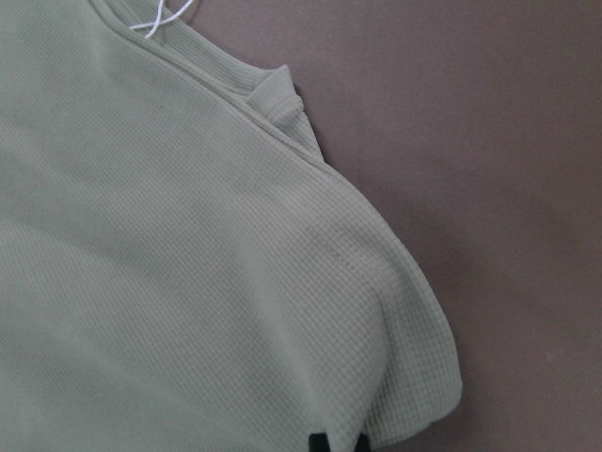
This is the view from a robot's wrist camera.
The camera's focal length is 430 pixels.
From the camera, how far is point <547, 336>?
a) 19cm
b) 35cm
a
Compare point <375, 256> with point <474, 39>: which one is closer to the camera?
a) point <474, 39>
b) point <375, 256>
b
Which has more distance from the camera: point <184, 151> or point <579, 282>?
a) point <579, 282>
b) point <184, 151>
b
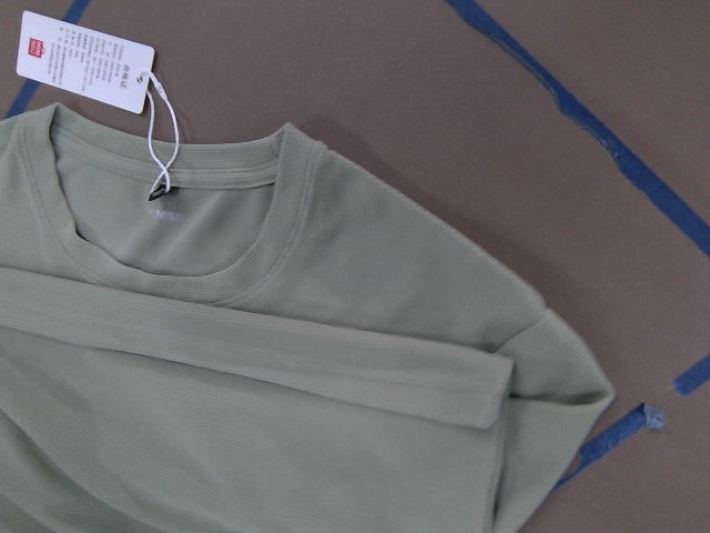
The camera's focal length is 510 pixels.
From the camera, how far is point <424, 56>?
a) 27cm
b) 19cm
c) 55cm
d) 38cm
a
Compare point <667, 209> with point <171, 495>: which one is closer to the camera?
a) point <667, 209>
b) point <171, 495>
a
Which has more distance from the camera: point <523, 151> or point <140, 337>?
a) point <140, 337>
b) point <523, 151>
a
